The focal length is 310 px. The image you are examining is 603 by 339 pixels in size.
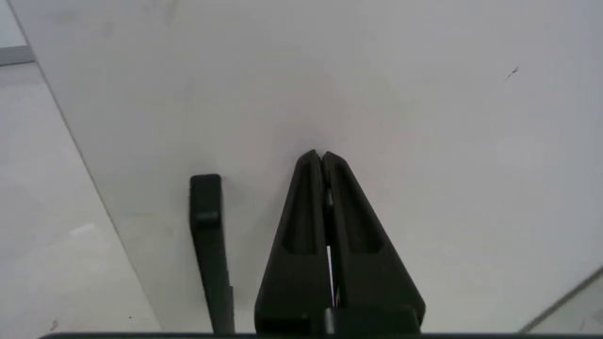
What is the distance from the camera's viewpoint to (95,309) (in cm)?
71.1

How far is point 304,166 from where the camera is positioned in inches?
4.70

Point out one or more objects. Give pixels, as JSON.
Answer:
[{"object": "door", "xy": [425, 104]}, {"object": "handle", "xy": [209, 234]}]

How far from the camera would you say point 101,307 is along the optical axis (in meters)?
0.72

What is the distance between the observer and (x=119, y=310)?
72.0 cm

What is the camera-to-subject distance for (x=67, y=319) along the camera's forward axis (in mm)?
682
